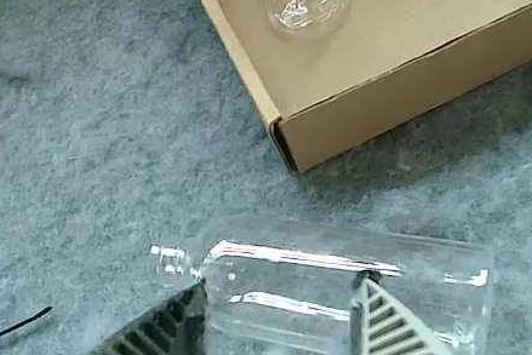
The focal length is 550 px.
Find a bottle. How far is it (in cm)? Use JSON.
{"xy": [278, 276], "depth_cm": 20.4}
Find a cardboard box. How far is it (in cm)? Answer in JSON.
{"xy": [456, 6], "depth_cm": 21.9}
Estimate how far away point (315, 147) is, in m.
0.199
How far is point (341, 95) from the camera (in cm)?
17.4
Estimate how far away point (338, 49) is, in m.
0.229
